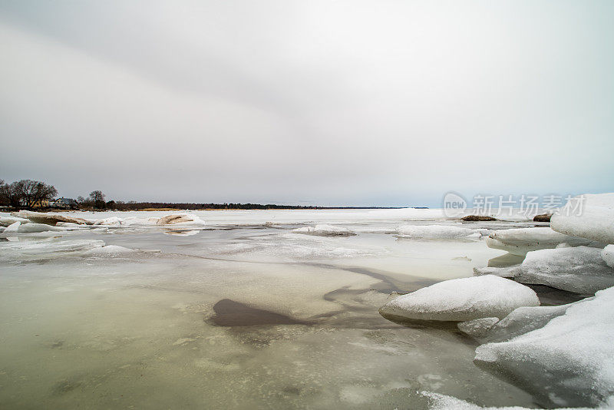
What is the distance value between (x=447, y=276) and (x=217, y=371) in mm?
2894

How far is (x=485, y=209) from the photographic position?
19.6m

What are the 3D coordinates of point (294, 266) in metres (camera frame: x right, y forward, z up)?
(-0.18, 4.01, -0.89)

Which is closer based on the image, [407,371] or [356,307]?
[407,371]

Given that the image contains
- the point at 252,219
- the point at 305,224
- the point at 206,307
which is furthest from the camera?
the point at 252,219

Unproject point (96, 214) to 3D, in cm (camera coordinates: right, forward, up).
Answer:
(-2524, 3322, -115)

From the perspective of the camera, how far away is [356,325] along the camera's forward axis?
1.93m

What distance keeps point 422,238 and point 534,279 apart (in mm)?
5288

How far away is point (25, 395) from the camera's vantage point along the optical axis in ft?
3.77

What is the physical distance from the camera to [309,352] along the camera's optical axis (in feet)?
5.09

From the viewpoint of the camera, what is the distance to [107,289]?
2748mm

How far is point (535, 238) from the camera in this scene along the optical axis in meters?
4.80

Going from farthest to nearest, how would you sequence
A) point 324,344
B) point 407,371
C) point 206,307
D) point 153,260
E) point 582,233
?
point 153,260 → point 582,233 → point 206,307 → point 324,344 → point 407,371

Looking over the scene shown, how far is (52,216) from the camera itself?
42.2ft

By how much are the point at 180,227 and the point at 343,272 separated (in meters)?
12.0

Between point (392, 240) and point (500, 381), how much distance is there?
6.33 meters

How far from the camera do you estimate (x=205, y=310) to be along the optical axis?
221 cm

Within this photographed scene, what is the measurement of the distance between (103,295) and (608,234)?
5.29 metres

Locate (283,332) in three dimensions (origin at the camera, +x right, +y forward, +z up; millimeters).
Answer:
(-154, 1824, -836)

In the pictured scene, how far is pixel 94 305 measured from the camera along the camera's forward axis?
2.26 metres

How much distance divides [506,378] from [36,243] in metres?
9.15

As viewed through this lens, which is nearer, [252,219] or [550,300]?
[550,300]

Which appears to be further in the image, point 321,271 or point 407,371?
point 321,271
